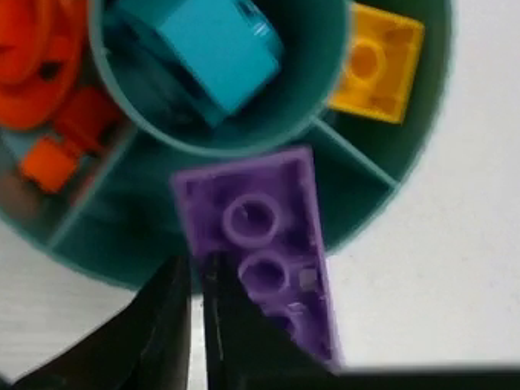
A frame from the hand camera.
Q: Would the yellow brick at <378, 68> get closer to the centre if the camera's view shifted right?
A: yes
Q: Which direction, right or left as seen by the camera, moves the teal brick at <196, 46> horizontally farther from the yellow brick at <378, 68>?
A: left
